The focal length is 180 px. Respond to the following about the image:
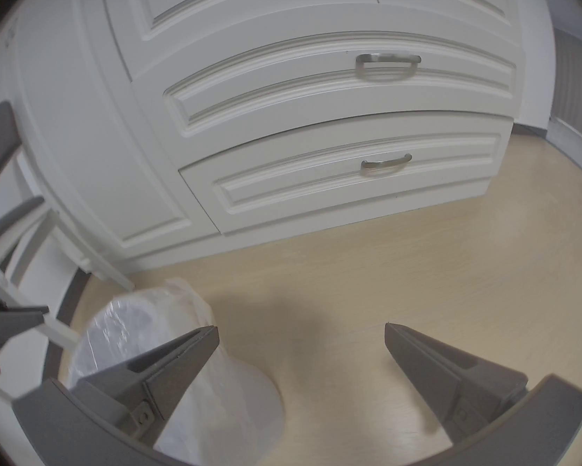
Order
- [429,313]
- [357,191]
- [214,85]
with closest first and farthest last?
[214,85] < [429,313] < [357,191]

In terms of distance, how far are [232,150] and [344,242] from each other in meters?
0.313

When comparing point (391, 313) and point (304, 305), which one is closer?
point (391, 313)

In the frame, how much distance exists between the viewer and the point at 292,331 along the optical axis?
31.4cm

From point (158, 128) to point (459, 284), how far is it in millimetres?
637

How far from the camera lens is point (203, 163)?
0.308 meters

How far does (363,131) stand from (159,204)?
45.1 centimetres

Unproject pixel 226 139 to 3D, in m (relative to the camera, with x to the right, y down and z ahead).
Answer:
(-0.110, -0.159, 0.279)

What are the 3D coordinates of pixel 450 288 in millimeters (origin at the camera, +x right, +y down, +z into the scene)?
(313, 108, 273)

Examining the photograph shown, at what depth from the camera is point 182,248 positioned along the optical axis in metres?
0.482

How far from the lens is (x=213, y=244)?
0.479m

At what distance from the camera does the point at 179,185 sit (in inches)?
13.23

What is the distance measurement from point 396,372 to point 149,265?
2.470ft

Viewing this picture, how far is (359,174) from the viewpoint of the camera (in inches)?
13.64

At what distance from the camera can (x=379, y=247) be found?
0.388 metres

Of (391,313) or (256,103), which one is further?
(391,313)

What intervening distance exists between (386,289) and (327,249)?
16.2cm

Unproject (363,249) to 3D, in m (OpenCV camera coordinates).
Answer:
(0.167, 0.038, 0.396)

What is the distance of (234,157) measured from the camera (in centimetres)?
30.9

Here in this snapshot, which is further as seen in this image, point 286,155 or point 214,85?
point 286,155

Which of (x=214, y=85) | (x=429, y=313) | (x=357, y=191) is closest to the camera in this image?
(x=214, y=85)

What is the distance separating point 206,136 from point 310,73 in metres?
0.193

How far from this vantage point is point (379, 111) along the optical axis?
249mm
